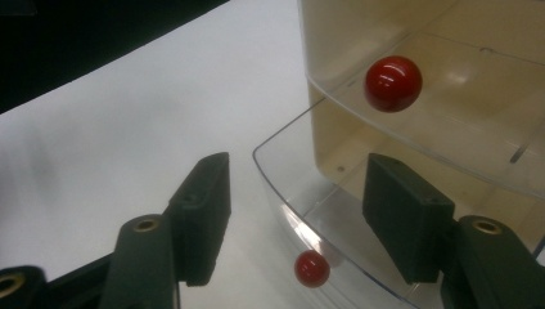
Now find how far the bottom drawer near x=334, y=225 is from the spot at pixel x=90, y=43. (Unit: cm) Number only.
47.2
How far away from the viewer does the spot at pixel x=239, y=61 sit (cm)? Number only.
38.0
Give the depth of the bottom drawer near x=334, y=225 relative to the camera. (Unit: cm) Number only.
20.8
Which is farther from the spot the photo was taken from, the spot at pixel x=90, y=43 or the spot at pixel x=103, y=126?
spot at pixel x=90, y=43
